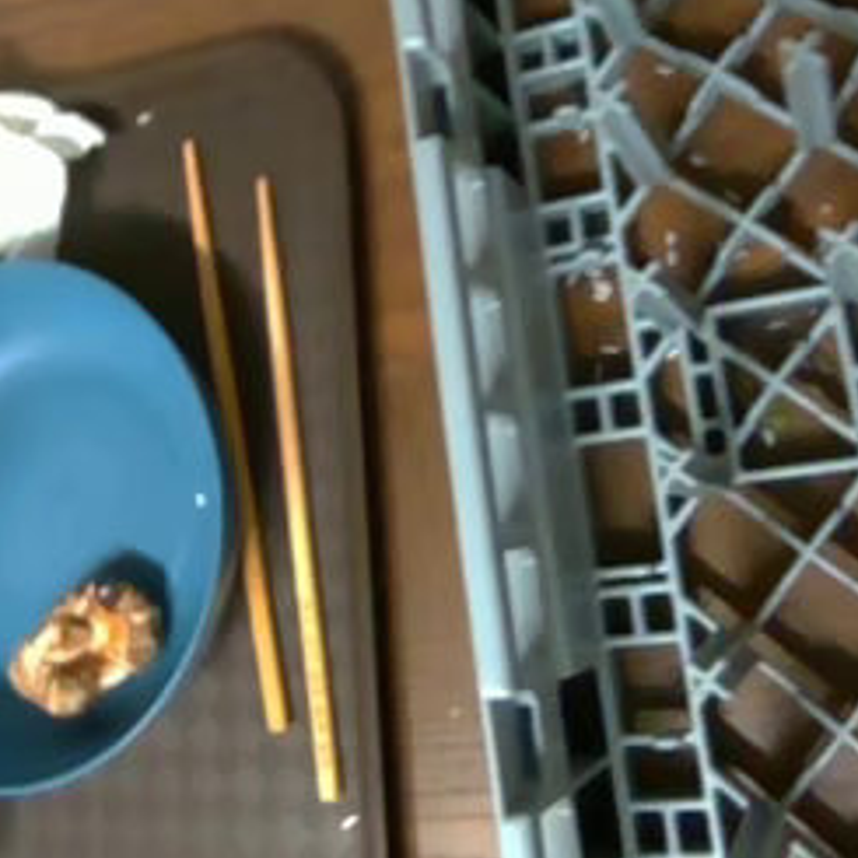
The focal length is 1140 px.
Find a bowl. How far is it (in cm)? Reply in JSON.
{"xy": [19, 471], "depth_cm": 49.3}
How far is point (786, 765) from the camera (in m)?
0.35
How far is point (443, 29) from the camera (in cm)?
35.9
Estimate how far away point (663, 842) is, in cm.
35.8
